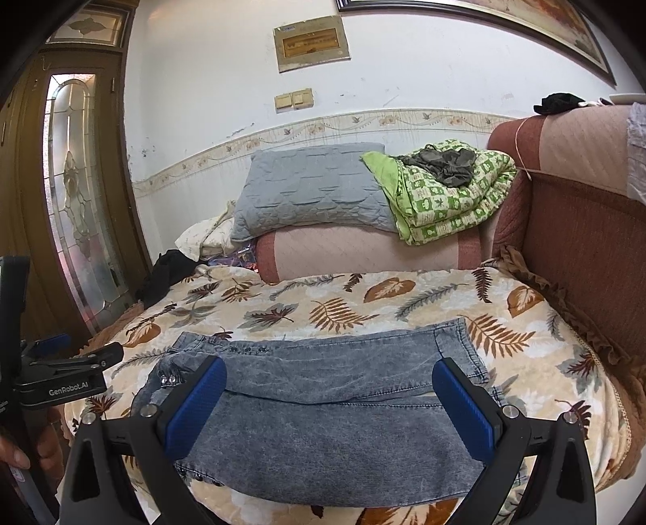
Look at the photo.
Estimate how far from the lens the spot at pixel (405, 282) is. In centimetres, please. 70.9 centimeters
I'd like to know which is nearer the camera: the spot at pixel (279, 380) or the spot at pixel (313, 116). the spot at pixel (279, 380)
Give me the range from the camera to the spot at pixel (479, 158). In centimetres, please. 59.6 centimeters
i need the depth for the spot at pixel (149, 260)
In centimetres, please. 123.7 centimeters
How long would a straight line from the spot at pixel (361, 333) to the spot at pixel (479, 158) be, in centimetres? 64.6 centimeters
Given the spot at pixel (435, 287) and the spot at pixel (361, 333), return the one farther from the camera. the spot at pixel (435, 287)
